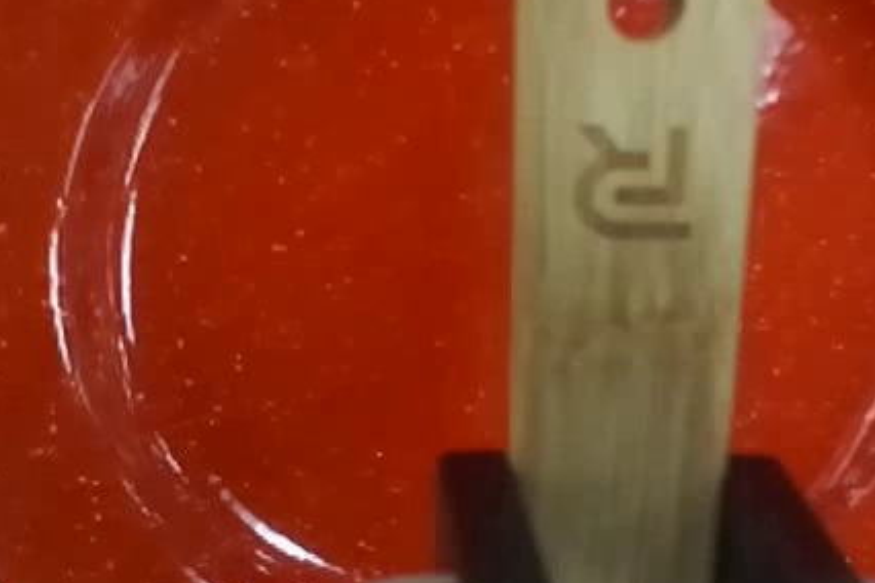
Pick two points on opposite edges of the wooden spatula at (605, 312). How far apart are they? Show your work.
Real span ~ 2.4 cm
Edges: (514, 306), (737, 322)
Apparent span = sqrt((737 - 514)**2 + (322 - 306)**2) = 224 px
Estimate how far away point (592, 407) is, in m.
0.161
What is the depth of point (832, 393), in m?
0.339
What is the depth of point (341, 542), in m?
0.354
